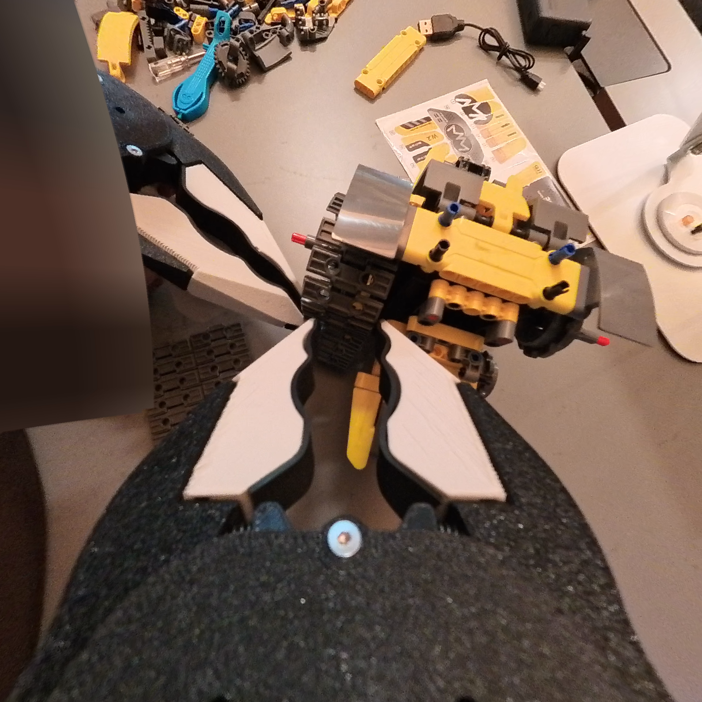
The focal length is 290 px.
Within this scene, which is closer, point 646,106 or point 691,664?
point 691,664

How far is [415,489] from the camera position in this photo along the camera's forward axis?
69 mm

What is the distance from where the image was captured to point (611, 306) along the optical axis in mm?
114

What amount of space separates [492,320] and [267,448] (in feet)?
0.340

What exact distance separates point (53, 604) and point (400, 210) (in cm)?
29.9

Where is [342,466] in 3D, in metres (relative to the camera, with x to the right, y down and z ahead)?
(-0.006, 0.083, 0.212)

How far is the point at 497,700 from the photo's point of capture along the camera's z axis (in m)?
0.037

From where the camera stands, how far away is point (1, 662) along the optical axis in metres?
0.168

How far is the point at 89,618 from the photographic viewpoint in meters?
0.046

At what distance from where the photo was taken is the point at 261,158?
0.255 m

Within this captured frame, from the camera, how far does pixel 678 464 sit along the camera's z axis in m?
0.235

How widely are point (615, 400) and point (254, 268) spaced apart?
29.4 cm

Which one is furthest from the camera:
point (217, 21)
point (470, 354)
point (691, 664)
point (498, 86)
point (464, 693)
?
point (498, 86)

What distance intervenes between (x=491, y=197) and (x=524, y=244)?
0.082 ft

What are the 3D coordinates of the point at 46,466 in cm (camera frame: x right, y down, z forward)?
(-20.2, 7.6, 19.5)

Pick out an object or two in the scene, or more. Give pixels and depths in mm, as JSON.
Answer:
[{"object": "yellow tracked brick vehicle", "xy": [475, 262], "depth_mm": 114}]

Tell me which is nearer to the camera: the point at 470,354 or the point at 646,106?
the point at 470,354

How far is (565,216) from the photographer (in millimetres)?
126
